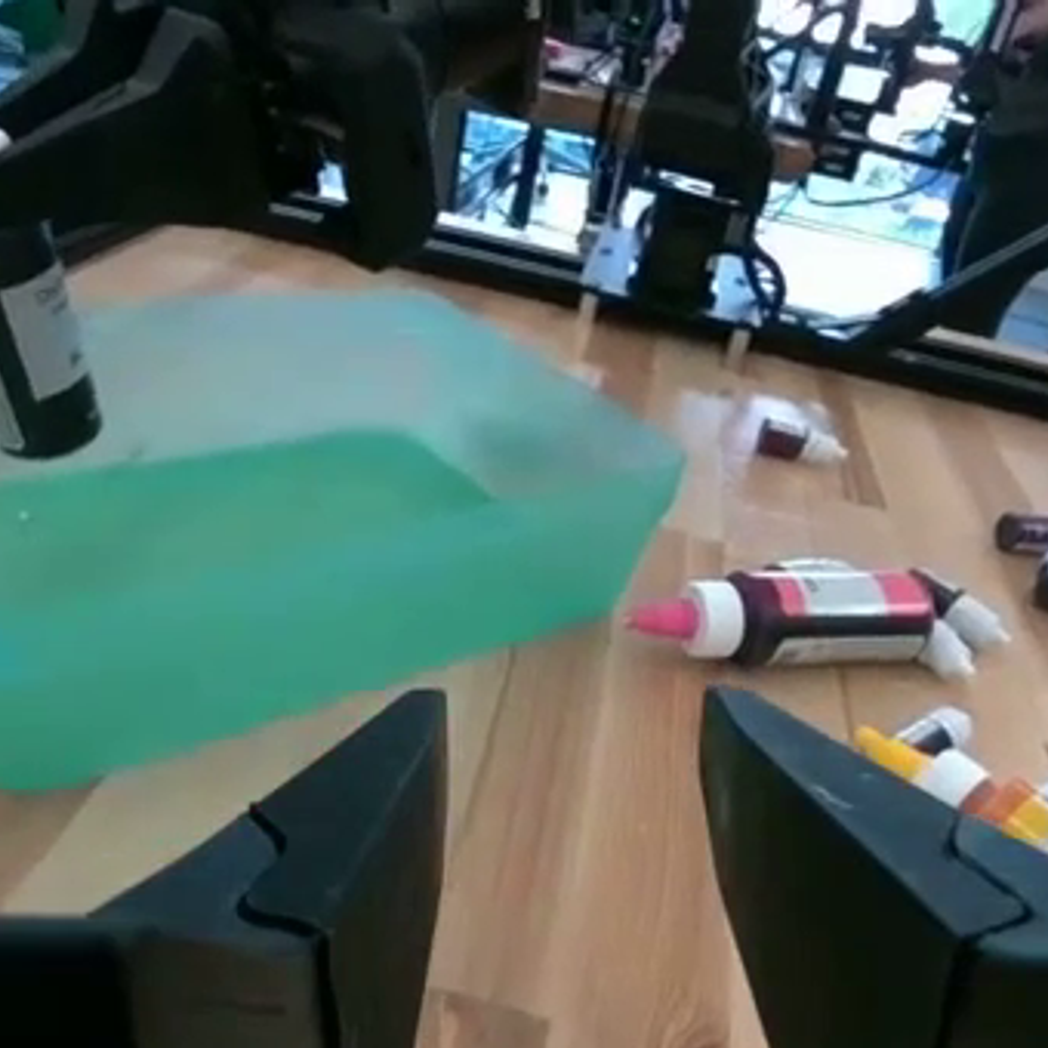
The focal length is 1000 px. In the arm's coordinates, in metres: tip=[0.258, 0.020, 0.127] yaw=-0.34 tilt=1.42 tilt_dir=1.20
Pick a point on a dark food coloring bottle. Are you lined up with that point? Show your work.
Dark food coloring bottle: pixel (7, 285)
Spot straight below the gripper: below the picture
Error right in the picture ≈ -0.145 m
Error up in the picture ≈ 0.197 m
Picture right, in the arm's axes = (cos(yaw), sin(yaw)) = (cos(-0.34), sin(-0.34)) = (0.943, -0.333)
Picture up, in the arm's axes = (-sin(yaw), cos(yaw)) = (0.333, 0.943)
Move = error right × picture right + error up × picture up = -0.145 × (0.943, -0.333) + 0.197 × (0.333, 0.943) = (-0.071, 0.234) m
New position = tip + move = (0.258, 0.020) + (-0.071, 0.234) = (0.187, 0.254) m
Length of the move = √((-0.071)² + 0.234²) = 0.245 m
Lined up (within 0.02 m)? 0.245 ≥ 0.02, so no
